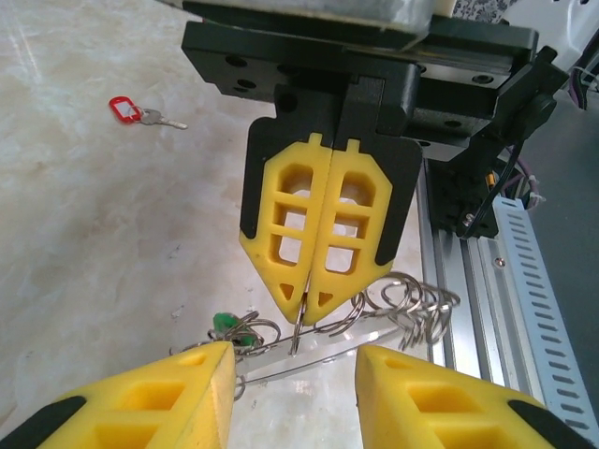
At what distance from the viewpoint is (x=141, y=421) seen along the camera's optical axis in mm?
59

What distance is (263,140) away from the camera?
0.367ft

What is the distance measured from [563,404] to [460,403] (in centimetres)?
29.4

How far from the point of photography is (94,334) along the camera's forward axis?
0.251 metres

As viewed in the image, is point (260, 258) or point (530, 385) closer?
point (260, 258)

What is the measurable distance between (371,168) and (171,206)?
0.257m

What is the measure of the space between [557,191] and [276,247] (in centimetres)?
46.4

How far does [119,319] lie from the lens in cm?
26.0

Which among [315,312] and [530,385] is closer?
[315,312]

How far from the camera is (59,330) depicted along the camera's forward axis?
0.248 metres

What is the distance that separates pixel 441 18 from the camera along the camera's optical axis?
0.100 metres

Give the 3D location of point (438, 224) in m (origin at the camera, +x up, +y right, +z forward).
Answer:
(0.004, 0.147, 0.372)

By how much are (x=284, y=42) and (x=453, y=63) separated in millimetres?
49

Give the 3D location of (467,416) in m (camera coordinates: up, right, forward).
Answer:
(-0.031, 0.029, 0.060)

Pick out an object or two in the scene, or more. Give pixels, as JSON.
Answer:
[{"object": "green key", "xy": [223, 323]}, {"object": "keyring", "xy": [402, 304]}]

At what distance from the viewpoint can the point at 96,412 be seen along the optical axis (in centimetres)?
6.1

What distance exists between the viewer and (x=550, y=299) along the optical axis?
1.120 ft

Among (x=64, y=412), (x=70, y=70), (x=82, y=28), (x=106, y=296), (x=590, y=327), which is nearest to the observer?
(x=64, y=412)
